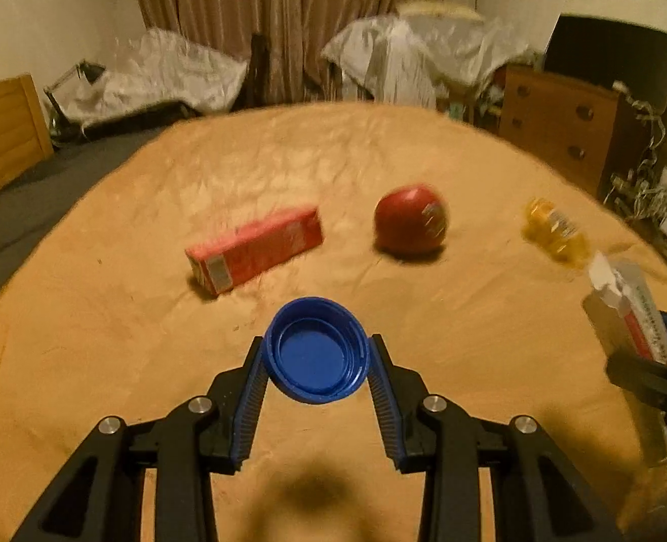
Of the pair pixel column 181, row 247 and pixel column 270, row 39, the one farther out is pixel column 270, row 39.
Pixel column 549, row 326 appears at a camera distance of 22.8 cm.
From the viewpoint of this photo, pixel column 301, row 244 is 30.5 cm away.
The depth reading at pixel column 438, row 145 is 67.5 cm.
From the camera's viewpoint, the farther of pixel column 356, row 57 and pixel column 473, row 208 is pixel column 356, row 57.
